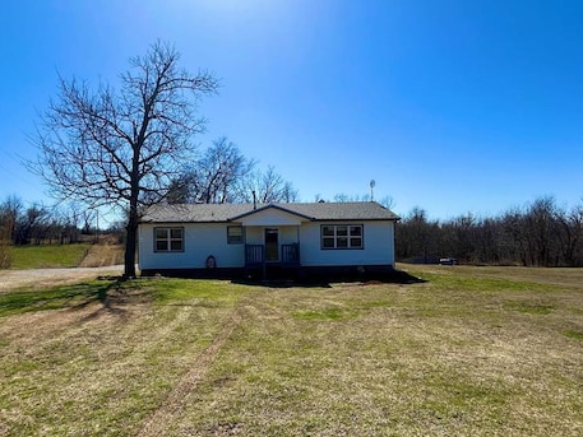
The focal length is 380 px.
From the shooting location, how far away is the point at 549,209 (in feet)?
111

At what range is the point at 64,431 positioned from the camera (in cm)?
309

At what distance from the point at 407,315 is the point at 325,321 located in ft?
6.85

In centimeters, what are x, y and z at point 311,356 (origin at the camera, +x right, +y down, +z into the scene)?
(28, 200, 546)

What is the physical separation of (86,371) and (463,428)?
425cm

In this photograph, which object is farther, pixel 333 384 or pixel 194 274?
pixel 194 274

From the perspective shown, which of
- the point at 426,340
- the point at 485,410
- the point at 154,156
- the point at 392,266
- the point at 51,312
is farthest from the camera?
the point at 392,266

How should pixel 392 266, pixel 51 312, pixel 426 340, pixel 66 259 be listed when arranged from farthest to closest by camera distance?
pixel 66 259 > pixel 392 266 > pixel 51 312 > pixel 426 340

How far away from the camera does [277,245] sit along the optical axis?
1847 cm

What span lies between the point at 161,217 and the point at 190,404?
15.0 meters

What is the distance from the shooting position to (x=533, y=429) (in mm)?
3451

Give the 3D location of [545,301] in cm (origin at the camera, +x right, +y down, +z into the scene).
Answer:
(696, 233, 1092)

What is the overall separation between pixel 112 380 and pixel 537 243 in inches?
1469

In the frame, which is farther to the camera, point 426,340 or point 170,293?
point 170,293

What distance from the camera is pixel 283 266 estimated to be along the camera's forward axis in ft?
58.2

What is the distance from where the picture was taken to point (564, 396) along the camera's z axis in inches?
166

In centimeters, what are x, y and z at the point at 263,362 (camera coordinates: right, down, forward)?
(-40, 198, 513)

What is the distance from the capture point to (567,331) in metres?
7.35

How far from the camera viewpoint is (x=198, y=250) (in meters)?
17.9

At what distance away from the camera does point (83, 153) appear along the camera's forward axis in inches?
560

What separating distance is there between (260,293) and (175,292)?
2718mm

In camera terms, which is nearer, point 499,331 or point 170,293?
point 499,331

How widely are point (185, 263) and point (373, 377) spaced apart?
1446 centimetres
